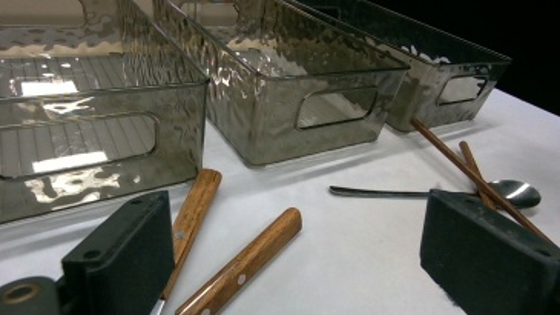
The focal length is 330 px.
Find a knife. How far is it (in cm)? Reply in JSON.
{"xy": [195, 312], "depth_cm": 15.5}
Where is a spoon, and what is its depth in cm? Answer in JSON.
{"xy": [516, 191], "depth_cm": 27.6}
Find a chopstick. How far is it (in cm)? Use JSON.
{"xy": [467, 151], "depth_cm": 33.1}
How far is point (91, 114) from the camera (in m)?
0.173
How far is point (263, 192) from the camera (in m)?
0.247
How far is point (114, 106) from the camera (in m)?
0.176
